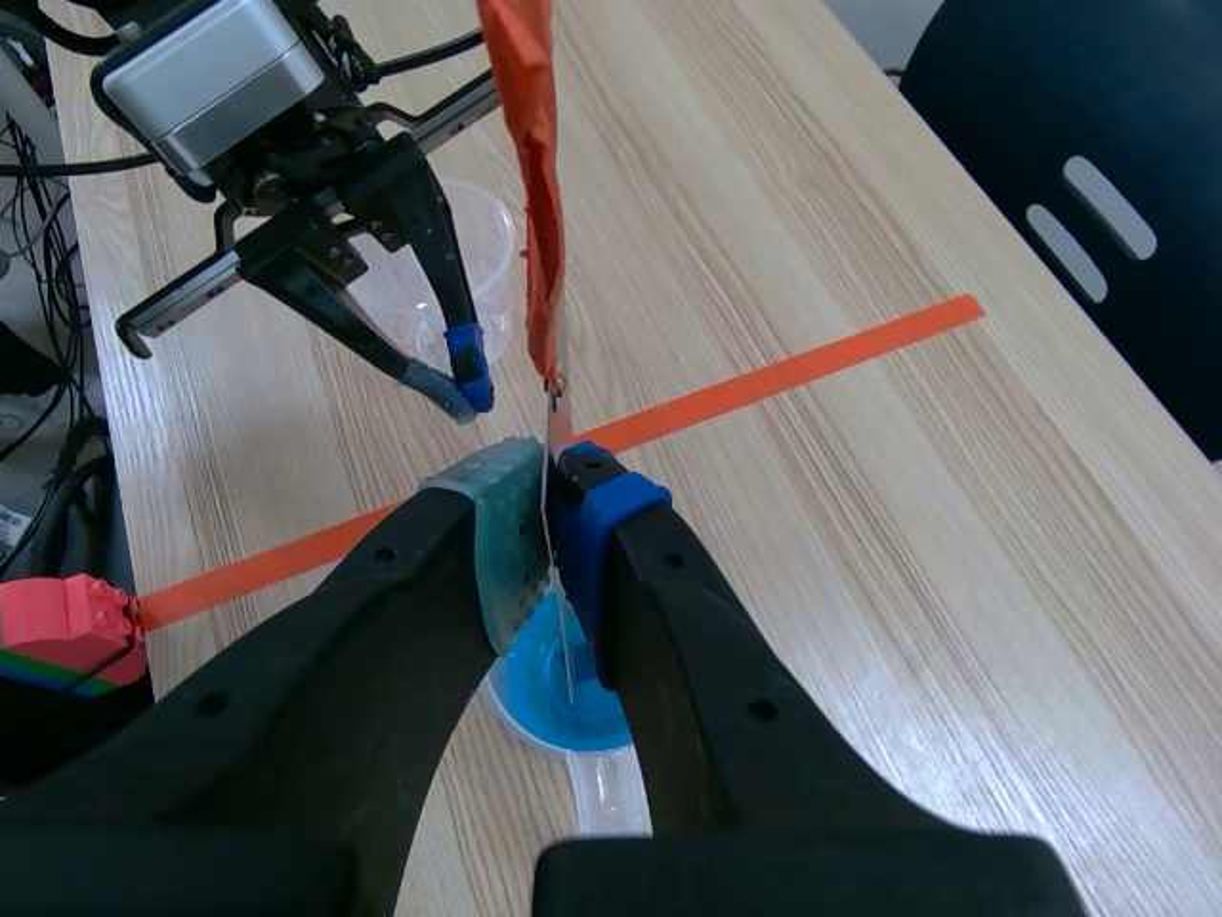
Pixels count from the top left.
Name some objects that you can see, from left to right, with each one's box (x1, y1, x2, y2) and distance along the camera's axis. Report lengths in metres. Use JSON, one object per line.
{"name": "orange tape strip", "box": [139, 296, 983, 630], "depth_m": 0.397}
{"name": "black chair", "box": [901, 0, 1222, 460], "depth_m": 0.648}

